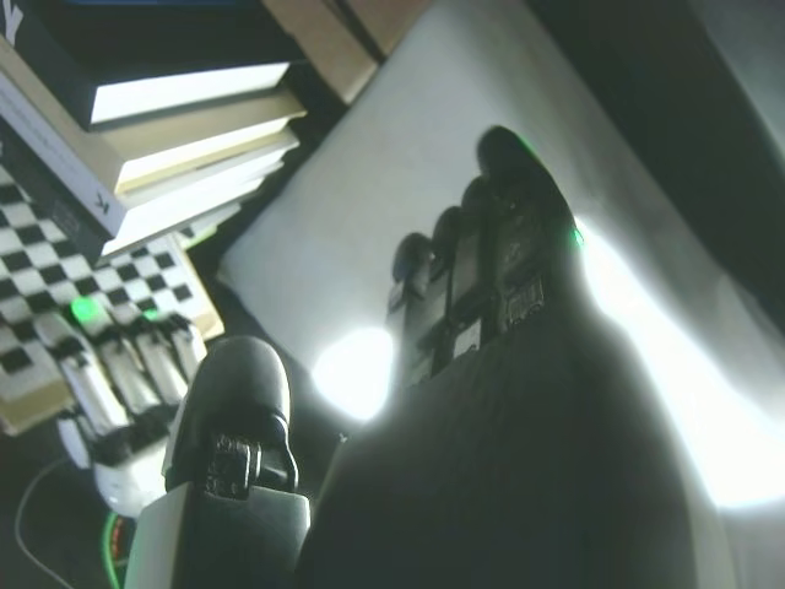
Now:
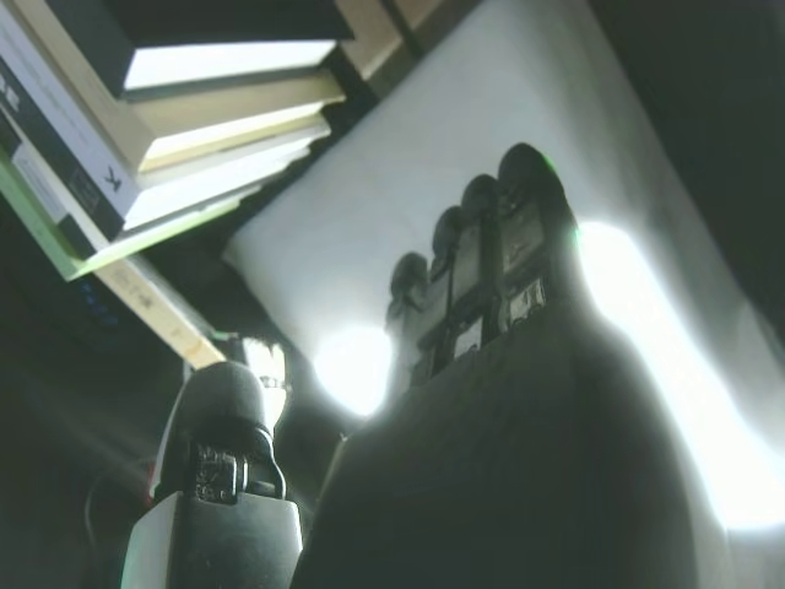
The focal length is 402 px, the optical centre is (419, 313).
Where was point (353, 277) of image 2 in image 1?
[340, 285]
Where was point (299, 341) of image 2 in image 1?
[297, 353]
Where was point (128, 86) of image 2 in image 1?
[94, 119]
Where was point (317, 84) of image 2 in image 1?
[277, 102]
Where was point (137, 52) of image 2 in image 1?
[99, 89]
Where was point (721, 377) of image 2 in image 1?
[707, 350]
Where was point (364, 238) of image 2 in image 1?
[346, 246]
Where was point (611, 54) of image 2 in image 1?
[558, 49]
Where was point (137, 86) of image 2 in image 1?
[103, 119]
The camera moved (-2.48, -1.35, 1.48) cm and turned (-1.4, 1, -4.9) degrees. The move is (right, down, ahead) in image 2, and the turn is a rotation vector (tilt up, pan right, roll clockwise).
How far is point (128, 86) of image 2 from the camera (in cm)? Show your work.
In image 1: (94, 119)
Lens distortion: small
With the camera's turn undone = (94, 119) rotated by (1.4, -1, 4.9) degrees = (97, 76)
Disparity in x = 97 - 128 = -31 px
Pixels from centre = 97 - 419 = -322 px
Depth = (focal length * move right - pixels from centre * move ahead) / disparity = (402 * (-2.48) - (-322) * 1.48) / (-31) = (-996.96 - (-476.56)) / (-31) = -520.4 / (-31) = 16.8 cm
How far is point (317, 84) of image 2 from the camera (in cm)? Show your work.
In image 1: (277, 102)
Lens distortion: small
With the camera's turn undone = (277, 102) rotated by (1.4, -1, 4.9) degrees = (286, 76)
Disparity in x = 286 - 317 = -31 px
Pixels from centre = 286 - 419 = -133 px
Depth = (focal length * move right - pixels from centre * move ahead) / disparity = (402 * (-2.48) - (-133) * 1.48) / (-31) = (-996.96 - (-196.84)) / (-31) = -800.12 / (-31) = 25.8 cm
